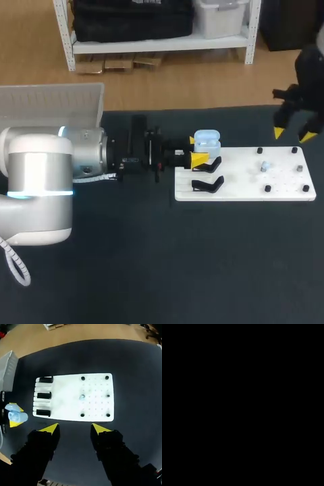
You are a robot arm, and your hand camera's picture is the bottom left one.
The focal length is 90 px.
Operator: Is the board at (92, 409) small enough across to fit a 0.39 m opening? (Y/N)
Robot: Y
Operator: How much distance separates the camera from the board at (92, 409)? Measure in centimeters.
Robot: Roughly 26.5 cm.
